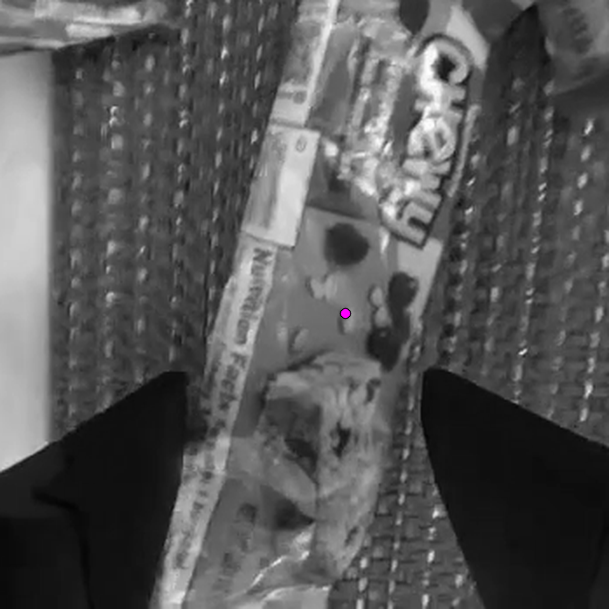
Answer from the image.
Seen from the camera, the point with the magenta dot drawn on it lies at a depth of 10cm.
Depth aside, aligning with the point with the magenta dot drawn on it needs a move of 1cm to the right and 2cm up.
